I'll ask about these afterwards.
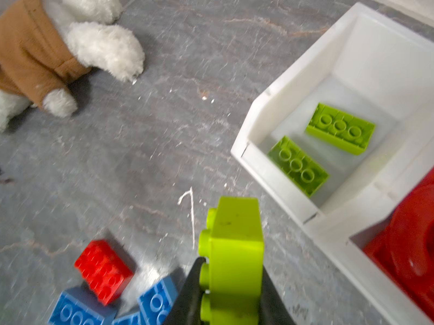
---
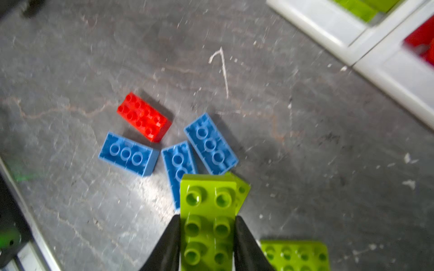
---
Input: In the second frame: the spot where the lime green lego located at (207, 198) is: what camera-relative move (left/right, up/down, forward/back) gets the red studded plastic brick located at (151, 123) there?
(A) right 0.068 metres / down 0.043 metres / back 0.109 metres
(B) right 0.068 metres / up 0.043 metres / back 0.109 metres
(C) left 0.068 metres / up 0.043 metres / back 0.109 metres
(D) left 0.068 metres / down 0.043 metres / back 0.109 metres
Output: A
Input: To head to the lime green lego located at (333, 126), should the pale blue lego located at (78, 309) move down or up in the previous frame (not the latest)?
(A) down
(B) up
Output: B
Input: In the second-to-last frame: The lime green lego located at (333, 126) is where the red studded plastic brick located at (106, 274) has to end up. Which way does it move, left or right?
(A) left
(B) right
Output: B
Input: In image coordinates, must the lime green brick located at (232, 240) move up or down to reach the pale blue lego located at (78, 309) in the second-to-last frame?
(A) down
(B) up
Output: A
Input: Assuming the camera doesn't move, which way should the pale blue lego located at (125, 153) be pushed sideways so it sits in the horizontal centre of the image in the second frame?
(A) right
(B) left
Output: A
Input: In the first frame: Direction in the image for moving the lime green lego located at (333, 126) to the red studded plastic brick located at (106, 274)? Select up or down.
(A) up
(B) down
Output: B
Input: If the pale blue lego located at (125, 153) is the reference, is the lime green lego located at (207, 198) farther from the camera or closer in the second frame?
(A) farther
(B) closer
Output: B
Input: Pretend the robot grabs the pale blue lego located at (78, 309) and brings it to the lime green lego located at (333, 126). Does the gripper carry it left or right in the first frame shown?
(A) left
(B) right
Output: B
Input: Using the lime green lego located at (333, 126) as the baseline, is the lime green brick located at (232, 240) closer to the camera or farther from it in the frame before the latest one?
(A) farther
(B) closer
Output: B
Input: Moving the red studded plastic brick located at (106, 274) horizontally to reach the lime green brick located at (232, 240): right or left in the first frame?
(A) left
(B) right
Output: B
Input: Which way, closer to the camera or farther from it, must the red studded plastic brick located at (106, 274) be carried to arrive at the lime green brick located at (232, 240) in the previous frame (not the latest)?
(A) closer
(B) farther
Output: A
